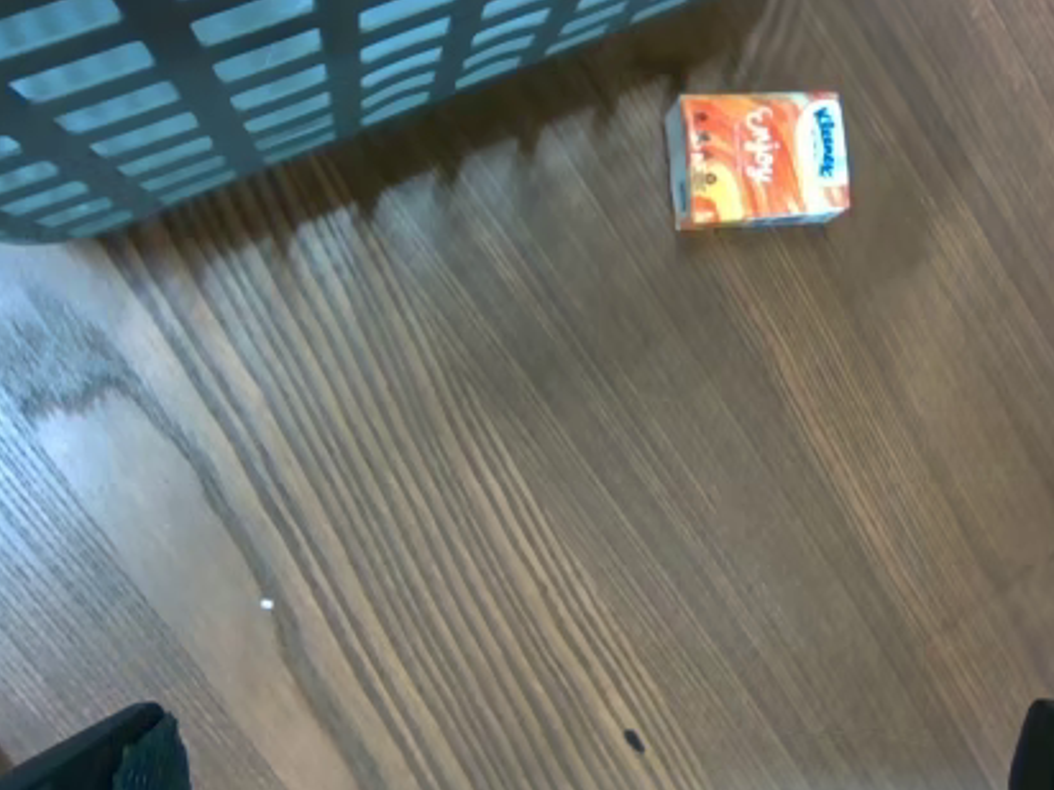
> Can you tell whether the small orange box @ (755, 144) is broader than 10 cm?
no
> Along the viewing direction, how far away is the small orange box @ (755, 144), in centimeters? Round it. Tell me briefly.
Along the camera's viewing axis, the small orange box @ (755, 144) is 34 cm out.
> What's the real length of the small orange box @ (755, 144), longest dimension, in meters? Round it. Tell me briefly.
The longest measurement of the small orange box @ (755, 144) is around 0.08 m.
